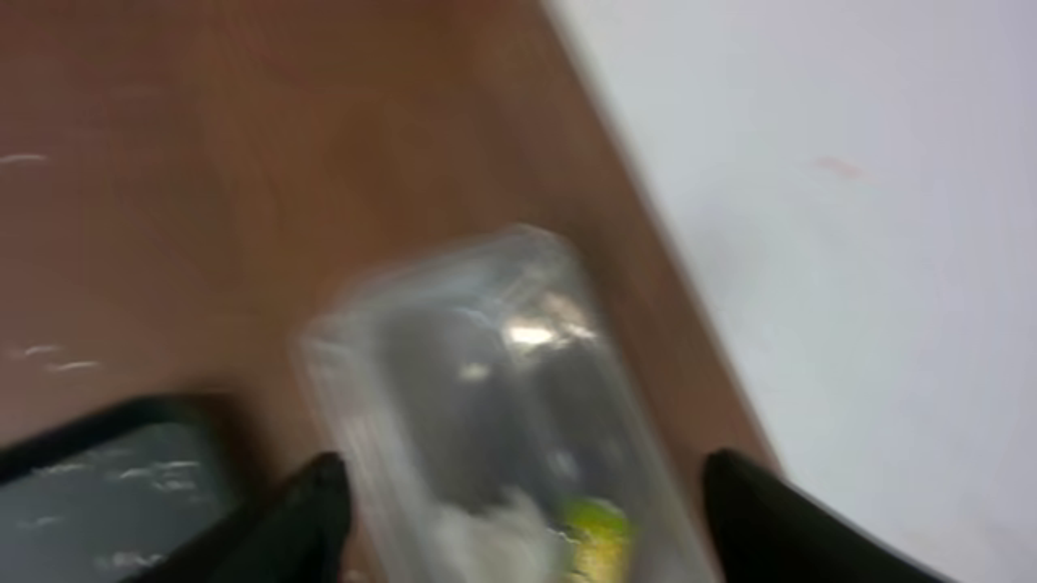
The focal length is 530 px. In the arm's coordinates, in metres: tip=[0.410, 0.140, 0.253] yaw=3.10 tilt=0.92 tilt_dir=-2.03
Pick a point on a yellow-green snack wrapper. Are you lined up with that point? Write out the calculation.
Yellow-green snack wrapper: at (595, 520)
Going straight down, the gripper lands at: (310, 484)
Gap right in the picture: about 0.176 m
Gap up in the picture: about -0.020 m
Picture right, in the arm's axes = (cos(yaw), sin(yaw)) = (cos(3.10), sin(3.10)) = (-0.999, 0.042)
Picture up, in the arm's axes = (-sin(yaw), cos(yaw)) = (-0.042, -0.999)
Move = gap right * picture right + gap up * picture up = 0.176 * (-0.999, 0.042) + (-0.020) * (-0.042, -0.999) = (-0.175, 0.027) m
New position = tip + move = (0.410, 0.140) + (-0.175, 0.027) = (0.235, 0.167) m
Length of the move = sqrt((-0.175)^2 + 0.027^2) = 0.177 m
Lined up (within 0.02 m)? 0.177 >= 0.02, so no
